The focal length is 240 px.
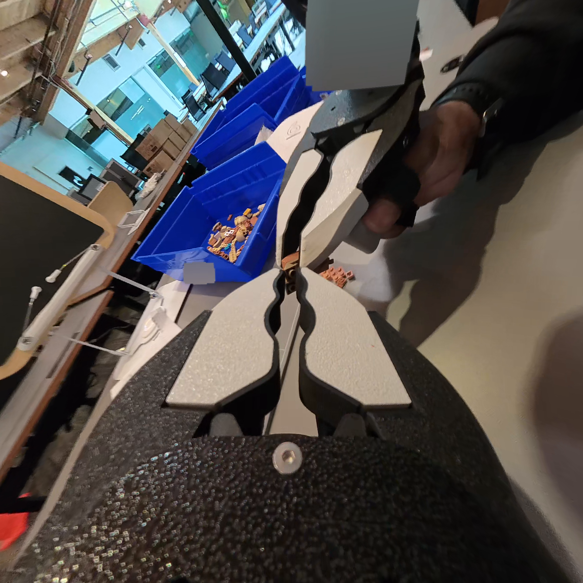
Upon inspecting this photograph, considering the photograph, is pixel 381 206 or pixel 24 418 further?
pixel 24 418

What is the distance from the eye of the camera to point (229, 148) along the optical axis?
0.64 metres

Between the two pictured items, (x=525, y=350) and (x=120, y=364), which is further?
(x=120, y=364)

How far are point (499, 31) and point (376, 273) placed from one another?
0.22 m

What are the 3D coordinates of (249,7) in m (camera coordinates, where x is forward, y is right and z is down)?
(4.562, -0.779, -5.292)

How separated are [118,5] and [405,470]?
801.0 centimetres

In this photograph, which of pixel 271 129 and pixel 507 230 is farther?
pixel 271 129

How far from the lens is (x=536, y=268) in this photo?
0.18 meters

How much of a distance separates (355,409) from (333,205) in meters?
0.11

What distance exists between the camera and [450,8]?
21.51 inches

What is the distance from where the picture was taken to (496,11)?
564mm

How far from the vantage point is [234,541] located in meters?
0.04

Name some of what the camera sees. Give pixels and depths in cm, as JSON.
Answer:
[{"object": "blue bin", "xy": [195, 220], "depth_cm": 57.7}, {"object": "brown assembly", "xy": [290, 260], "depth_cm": 15.3}]

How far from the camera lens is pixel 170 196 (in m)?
2.13

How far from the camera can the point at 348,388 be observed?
2.61 inches

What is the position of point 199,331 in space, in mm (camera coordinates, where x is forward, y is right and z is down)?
(85, -32, 14)

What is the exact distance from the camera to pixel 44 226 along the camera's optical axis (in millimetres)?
447

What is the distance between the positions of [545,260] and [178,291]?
560 mm
